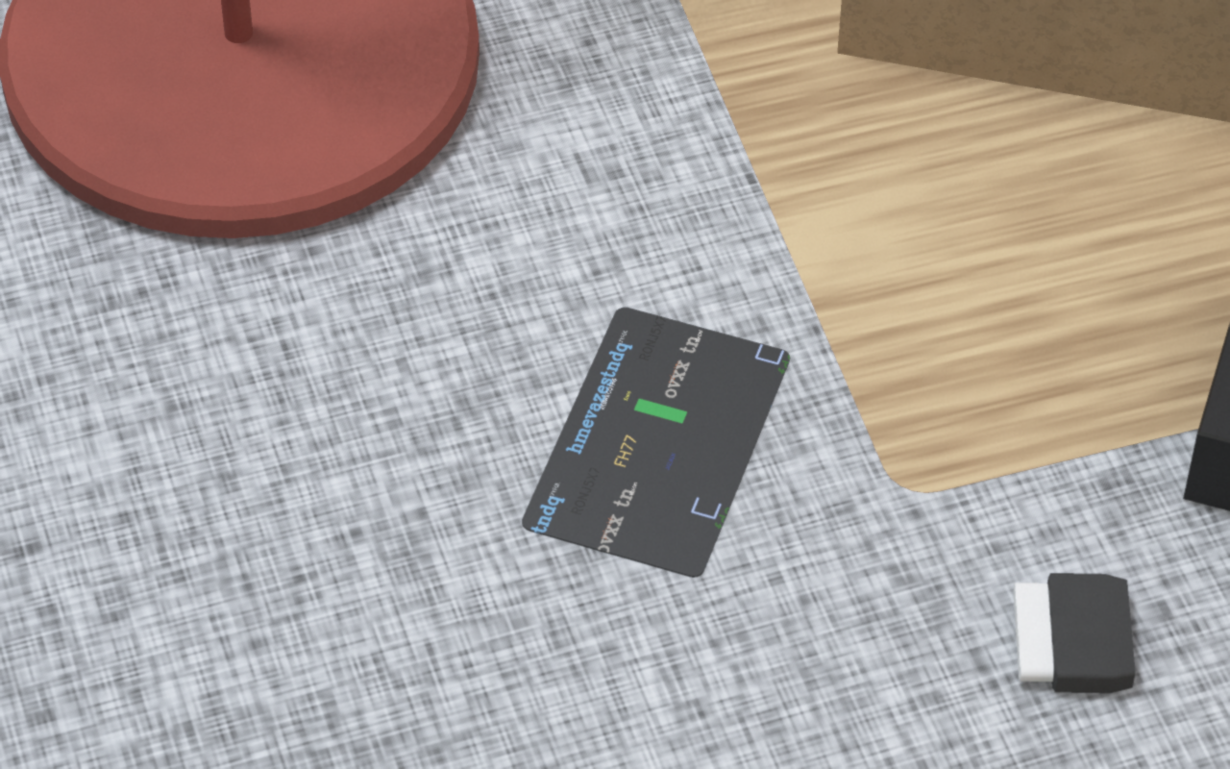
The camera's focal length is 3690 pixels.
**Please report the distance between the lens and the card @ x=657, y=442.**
From the lens, the card @ x=657, y=442 is about 105.6 cm away.

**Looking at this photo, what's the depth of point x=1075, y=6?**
In camera coordinates, point x=1075, y=6 has a depth of 111.3 cm.

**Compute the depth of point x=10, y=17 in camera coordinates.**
By my estimate, point x=10, y=17 is 114.2 cm from the camera.

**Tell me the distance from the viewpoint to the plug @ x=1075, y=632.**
Along the camera's viewing axis, the plug @ x=1075, y=632 is 100.6 cm out.

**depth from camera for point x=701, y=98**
By my estimate, point x=701, y=98 is 114.1 cm from the camera.

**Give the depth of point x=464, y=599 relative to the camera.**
Seen from the camera, point x=464, y=599 lies at a depth of 102.2 cm.

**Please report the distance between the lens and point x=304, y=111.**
The image puts point x=304, y=111 at a depth of 111.7 cm.

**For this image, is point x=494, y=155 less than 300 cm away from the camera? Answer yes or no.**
Yes

